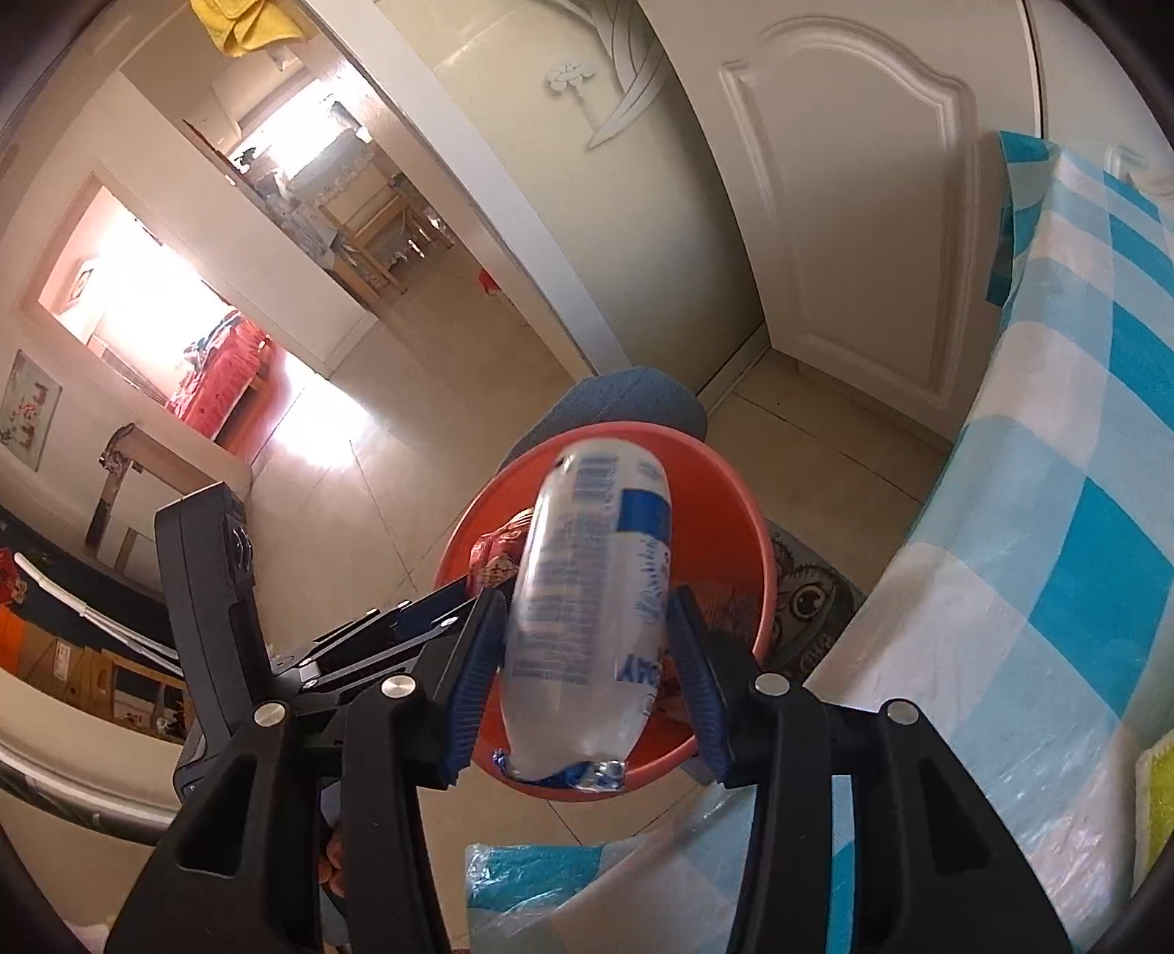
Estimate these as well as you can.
Q1. Would you mind estimating how wide the white plastic bottle is?
A: 1.5 inches B: 2.2 inches
A1. A

Q2. I want to know how far the white plastic bottle is from the camera.
A: 3.9 inches B: 29.3 inches C: 7.6 inches D: 15.0 inches
A2. A

